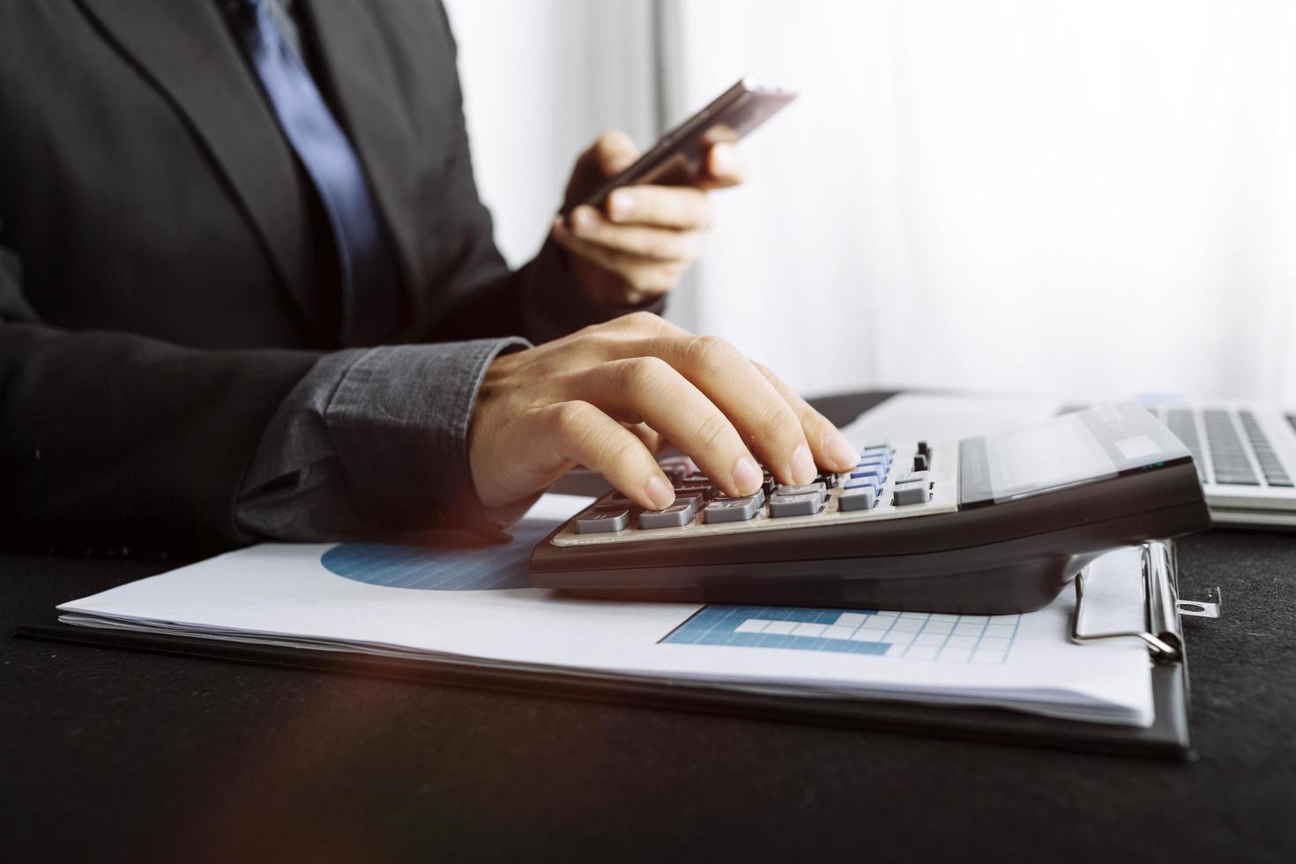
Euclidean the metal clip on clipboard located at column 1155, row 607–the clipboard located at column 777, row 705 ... 10 centimetres.
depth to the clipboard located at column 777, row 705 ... 35 centimetres.
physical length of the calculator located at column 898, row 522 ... 18 centimetres.
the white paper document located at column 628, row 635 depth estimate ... 40 centimetres.
